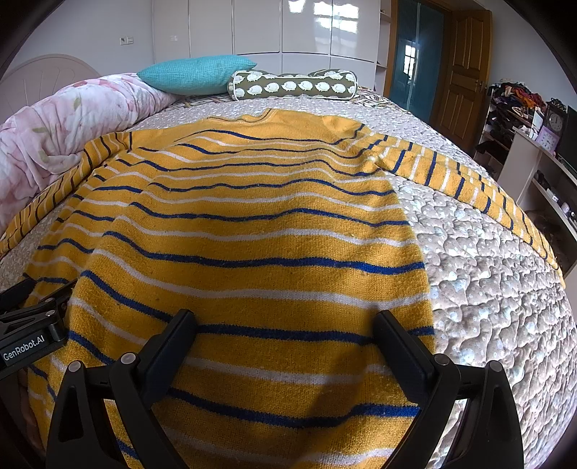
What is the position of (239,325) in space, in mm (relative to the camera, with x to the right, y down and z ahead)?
(-23, 39, 103)

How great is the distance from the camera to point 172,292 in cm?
11.6

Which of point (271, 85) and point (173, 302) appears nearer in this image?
point (173, 302)

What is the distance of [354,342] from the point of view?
9.8 cm

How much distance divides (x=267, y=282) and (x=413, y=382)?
0.087 metres

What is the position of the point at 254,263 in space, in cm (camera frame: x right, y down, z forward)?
(-1.9, 0.9, 12.8)

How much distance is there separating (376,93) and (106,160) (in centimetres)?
117.1

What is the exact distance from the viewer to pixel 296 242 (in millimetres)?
135

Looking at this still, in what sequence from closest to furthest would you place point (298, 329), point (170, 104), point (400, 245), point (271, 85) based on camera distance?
point (298, 329)
point (400, 245)
point (271, 85)
point (170, 104)

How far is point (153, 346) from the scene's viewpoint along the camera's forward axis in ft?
0.232

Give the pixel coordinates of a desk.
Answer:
(533, 170)

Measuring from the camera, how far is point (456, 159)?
0.979 ft

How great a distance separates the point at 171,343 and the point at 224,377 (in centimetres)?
3.0

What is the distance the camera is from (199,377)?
0.283 ft

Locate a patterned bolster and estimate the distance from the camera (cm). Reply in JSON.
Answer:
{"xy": [293, 86], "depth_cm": 56.0}

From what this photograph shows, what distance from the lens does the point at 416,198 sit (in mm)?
200

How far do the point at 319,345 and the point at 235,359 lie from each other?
0.134 ft

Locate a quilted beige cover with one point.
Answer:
[486, 281]

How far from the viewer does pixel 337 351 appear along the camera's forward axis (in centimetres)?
9.5

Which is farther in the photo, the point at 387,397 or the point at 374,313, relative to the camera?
the point at 374,313
